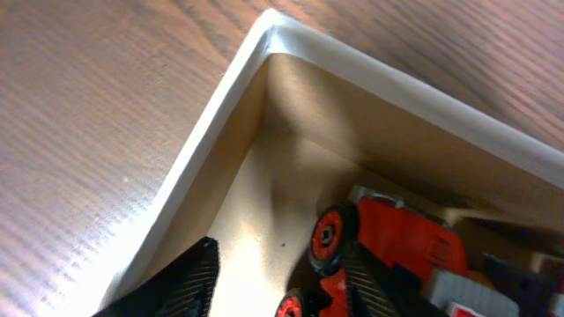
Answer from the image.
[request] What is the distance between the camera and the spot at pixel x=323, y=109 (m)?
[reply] 0.11
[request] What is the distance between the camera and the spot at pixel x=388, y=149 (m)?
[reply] 0.12
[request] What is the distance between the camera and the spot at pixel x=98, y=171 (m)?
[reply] 0.16
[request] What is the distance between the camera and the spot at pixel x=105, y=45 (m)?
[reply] 0.16
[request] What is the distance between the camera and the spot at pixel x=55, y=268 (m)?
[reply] 0.15
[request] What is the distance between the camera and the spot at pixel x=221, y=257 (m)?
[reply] 0.15
